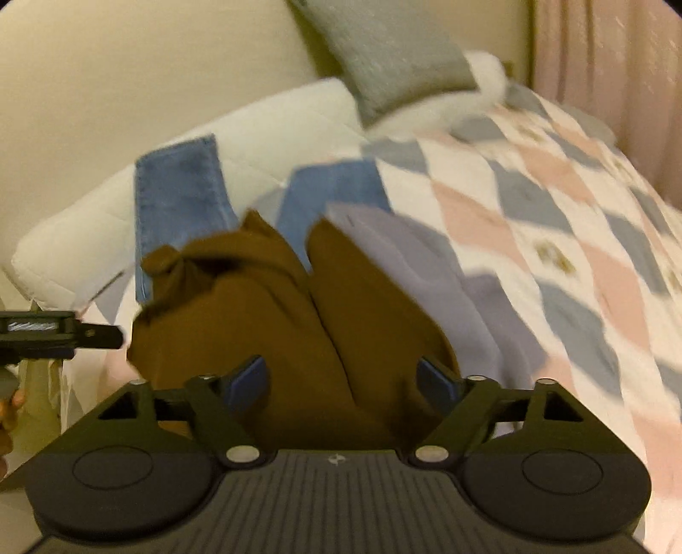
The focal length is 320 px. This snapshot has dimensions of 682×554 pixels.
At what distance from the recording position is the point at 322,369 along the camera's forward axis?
0.646ft

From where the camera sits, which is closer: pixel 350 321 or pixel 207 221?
pixel 350 321

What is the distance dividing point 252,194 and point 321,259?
376 millimetres

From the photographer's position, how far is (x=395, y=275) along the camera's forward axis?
0.786ft

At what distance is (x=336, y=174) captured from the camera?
48.0cm

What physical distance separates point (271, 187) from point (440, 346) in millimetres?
477

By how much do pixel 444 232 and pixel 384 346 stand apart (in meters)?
0.299

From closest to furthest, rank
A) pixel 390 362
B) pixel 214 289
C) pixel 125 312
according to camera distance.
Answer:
pixel 390 362, pixel 214 289, pixel 125 312

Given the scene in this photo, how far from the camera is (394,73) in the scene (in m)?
0.553

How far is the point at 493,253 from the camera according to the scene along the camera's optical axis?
421 mm

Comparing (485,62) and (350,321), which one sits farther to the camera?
(485,62)

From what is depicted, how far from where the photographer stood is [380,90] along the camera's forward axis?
22.35 inches

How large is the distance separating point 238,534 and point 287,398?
15.0 centimetres

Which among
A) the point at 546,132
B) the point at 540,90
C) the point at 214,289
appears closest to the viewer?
the point at 214,289

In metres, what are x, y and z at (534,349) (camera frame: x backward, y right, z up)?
(-0.309, 0.218, -0.065)

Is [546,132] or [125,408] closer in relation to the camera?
[125,408]

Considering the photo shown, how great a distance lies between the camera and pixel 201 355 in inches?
7.76

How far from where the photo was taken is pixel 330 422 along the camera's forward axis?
178mm

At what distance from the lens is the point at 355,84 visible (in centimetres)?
58.4

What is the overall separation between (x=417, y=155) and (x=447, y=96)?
1.046 feet

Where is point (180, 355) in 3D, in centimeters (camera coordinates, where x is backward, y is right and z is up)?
(-20.2, -11.4, -4.4)

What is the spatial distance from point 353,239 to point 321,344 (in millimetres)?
91

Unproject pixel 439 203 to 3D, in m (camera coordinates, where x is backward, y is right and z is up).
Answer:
(-0.479, 0.156, 0.141)
